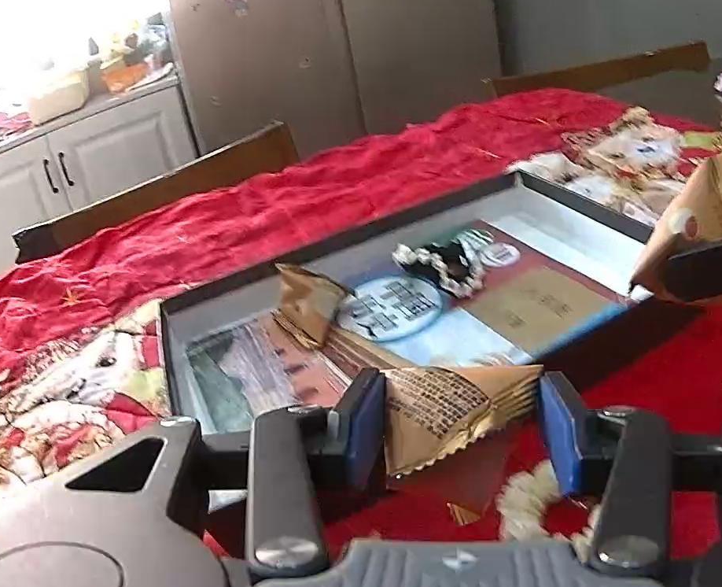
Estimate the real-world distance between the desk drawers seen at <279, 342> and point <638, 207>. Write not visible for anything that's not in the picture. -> not visible
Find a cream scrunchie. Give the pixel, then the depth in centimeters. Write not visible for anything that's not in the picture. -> <532, 502>, 24.0 centimeters
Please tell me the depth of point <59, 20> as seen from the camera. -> Depth: 182.0 centimeters.
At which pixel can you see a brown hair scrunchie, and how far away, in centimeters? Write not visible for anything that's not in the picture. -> not visible
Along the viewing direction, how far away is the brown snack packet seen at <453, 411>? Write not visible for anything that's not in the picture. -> Roughly 14.2 centimeters.
